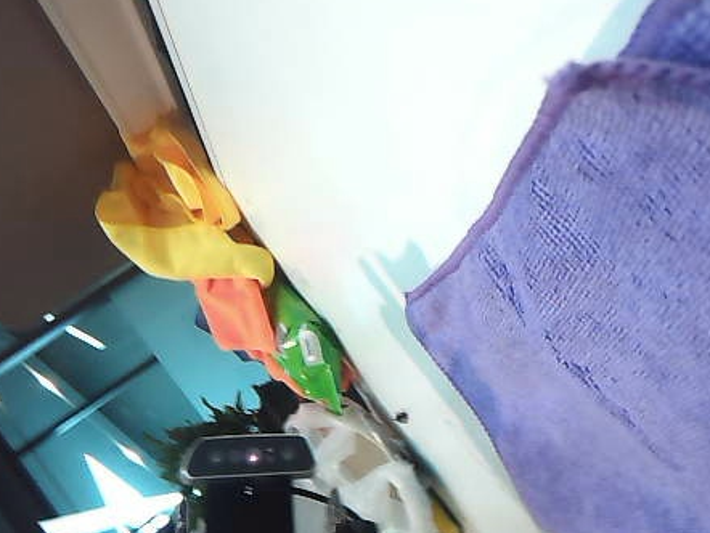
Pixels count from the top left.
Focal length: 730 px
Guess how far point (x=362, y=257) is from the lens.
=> 18.3 in or so.
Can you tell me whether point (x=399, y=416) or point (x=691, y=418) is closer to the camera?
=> Looks like point (x=691, y=418).
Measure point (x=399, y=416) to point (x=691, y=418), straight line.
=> It's about 22.7 in.
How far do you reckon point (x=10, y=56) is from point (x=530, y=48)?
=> They're about 23.3 in apart.
